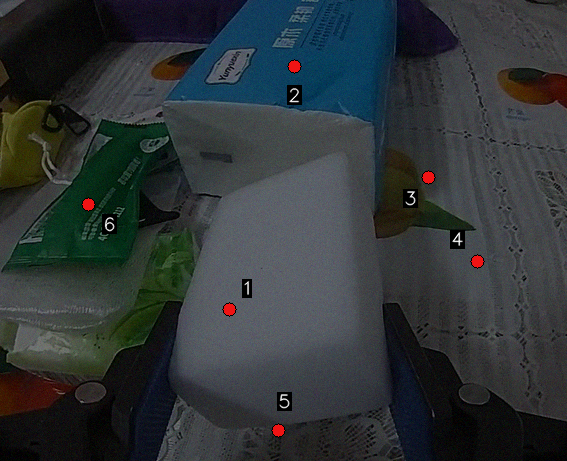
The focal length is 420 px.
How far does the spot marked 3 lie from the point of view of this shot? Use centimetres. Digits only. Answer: 19.9
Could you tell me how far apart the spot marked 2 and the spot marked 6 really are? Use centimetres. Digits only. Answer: 10.1
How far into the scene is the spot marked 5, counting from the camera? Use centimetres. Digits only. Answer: 13.0
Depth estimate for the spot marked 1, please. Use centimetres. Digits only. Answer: 10.1
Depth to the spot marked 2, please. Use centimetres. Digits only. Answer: 16.3
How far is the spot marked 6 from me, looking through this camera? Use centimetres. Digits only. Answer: 15.9
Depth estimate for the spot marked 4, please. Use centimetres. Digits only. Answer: 16.5
